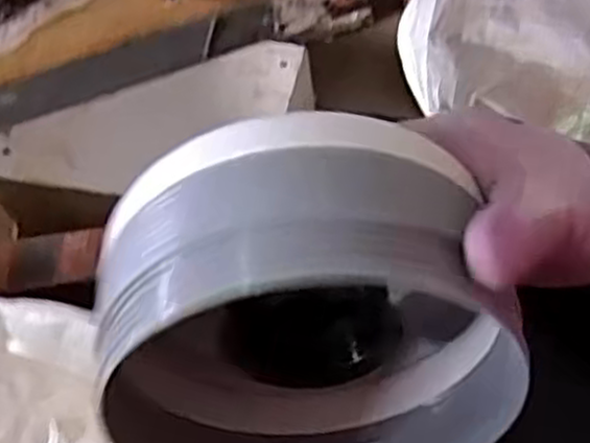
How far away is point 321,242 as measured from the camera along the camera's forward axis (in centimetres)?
25.4

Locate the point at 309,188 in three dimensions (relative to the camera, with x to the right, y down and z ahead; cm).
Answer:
(0.5, -1.1, 26.7)

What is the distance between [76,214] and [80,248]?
0.09 metres

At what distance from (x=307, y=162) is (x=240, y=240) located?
0.04 metres

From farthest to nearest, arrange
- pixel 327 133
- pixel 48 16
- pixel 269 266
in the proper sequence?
1. pixel 48 16
2. pixel 327 133
3. pixel 269 266

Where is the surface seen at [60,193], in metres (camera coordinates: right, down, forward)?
(-0.330, -0.039, 1.187)

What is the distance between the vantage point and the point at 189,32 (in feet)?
1.83

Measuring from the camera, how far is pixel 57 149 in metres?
1.16

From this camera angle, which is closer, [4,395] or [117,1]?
[117,1]

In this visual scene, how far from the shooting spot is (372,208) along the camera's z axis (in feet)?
0.87

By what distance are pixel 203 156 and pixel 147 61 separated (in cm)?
28.8

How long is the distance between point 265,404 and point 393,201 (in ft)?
0.49

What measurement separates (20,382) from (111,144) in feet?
1.69

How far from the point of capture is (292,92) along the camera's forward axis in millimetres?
1276

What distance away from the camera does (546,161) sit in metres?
0.32

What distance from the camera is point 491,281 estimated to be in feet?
0.85

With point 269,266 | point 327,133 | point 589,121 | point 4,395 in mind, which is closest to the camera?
point 269,266

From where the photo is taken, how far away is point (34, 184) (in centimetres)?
116.7

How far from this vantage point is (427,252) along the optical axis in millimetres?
262

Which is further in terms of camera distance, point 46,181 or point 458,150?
point 46,181

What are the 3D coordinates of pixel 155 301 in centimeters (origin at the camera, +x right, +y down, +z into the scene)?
(-4.3, 2.5, 26.1)

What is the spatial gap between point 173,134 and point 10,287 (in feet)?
1.01

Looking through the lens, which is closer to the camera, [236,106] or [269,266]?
[269,266]
